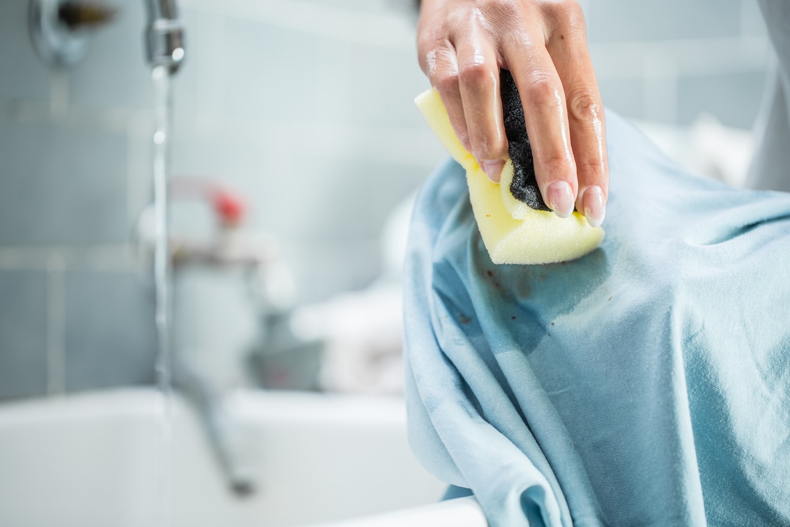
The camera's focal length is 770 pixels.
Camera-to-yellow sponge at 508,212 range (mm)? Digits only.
329
